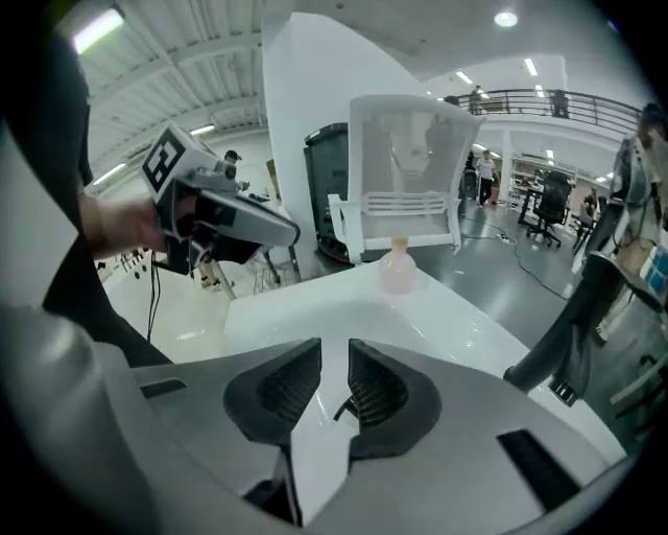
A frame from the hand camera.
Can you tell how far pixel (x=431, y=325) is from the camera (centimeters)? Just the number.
22.6
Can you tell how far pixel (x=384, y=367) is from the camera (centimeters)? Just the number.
7.1
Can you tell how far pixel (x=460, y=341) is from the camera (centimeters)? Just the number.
18.9
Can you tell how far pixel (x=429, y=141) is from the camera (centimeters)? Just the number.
38.5
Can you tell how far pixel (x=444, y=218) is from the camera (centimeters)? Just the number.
58.7
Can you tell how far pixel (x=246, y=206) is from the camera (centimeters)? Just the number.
13.6
